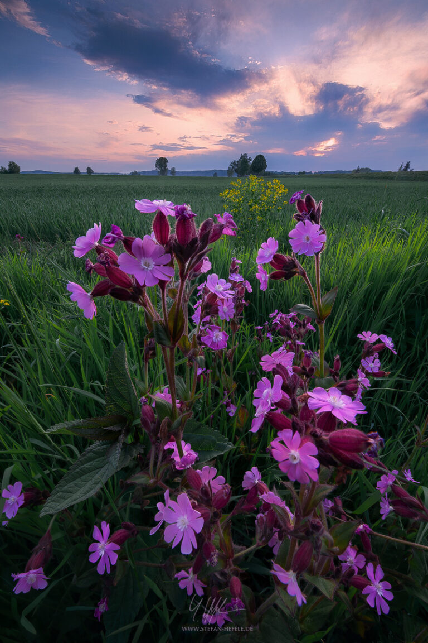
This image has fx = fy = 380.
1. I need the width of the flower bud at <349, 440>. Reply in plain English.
Side to side, the width of the flower bud at <349, 440> is about 0.8 cm.
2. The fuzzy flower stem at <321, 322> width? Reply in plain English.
Width-wise, the fuzzy flower stem at <321, 322> comes in at 0.3 cm.
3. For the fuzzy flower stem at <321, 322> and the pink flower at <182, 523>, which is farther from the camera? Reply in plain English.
Of the fuzzy flower stem at <321, 322> and the pink flower at <182, 523>, the one with the larger depth is the fuzzy flower stem.
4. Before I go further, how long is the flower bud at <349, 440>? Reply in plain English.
The longest side of the flower bud at <349, 440> is approximately 1.4 cm.
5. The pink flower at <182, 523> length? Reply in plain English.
The length of the pink flower at <182, 523> is about 2.3 cm.
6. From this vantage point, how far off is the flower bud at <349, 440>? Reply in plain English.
The distance between the camera and the flower bud at <349, 440> comes out to 13.1 cm.
